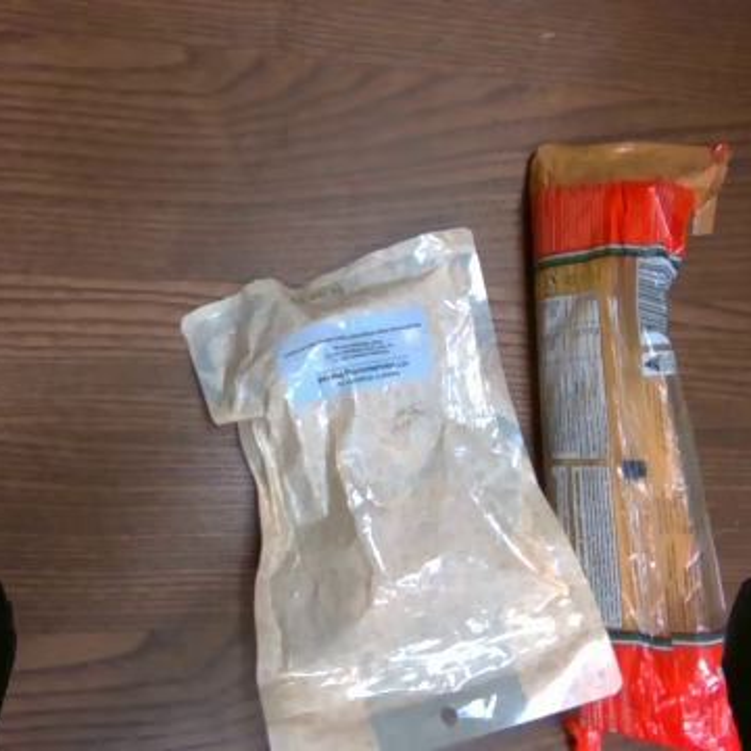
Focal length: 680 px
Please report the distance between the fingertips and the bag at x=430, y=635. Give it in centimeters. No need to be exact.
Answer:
22cm
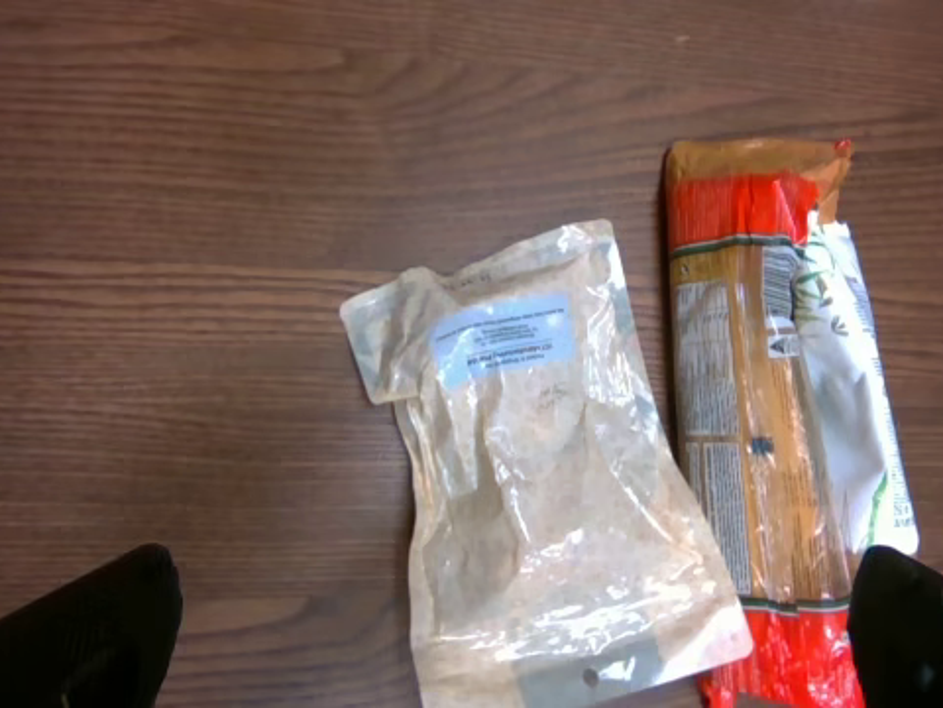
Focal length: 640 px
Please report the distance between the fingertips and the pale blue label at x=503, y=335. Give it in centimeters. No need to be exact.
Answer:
22cm
